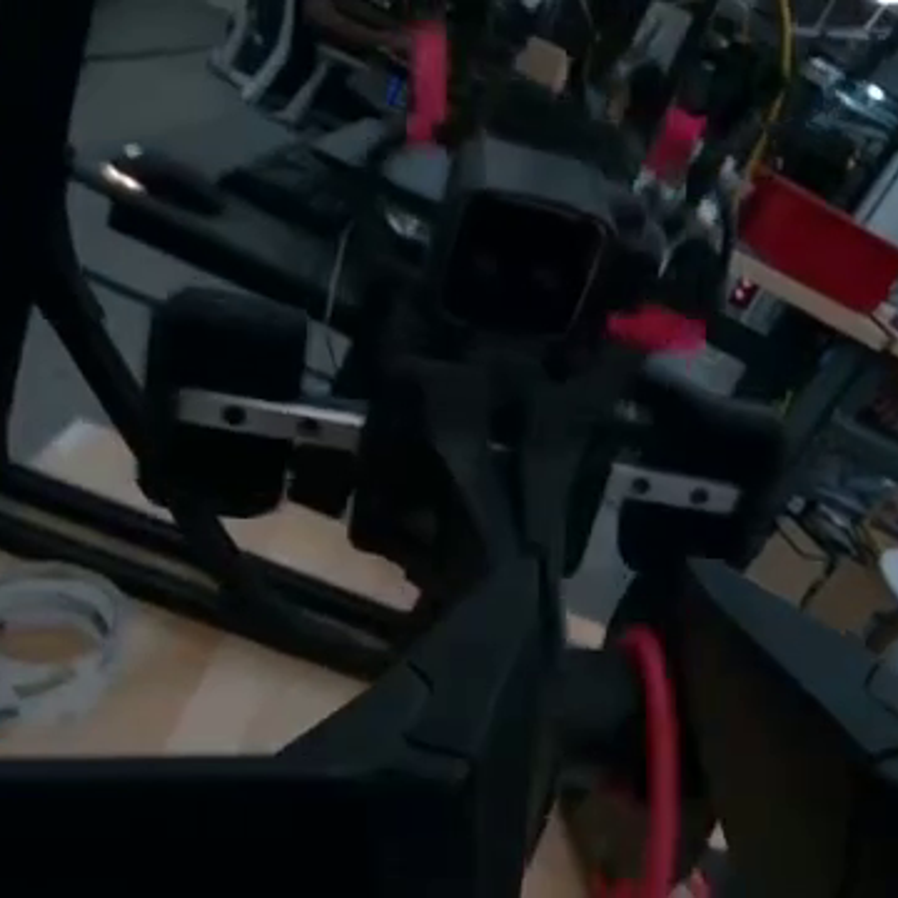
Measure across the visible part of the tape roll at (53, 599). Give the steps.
True size ≈ 10.1 cm
Edges: (20, 720), (59, 565)
Size in pixels = √((59 - 20)² + (720 - 565)²) = 160 px
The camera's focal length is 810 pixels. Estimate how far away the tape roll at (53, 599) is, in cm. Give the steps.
Depth = focal length · true size / size in pixels = 810 · 10.1 / 160 = 51.1 cm
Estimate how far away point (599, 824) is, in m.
0.569
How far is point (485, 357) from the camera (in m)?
0.231
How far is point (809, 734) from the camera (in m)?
0.067
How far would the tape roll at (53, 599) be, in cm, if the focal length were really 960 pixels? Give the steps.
Depth = focal length · true size / size in pixels = 960 · 10.1 / 160 = 60.6 cm
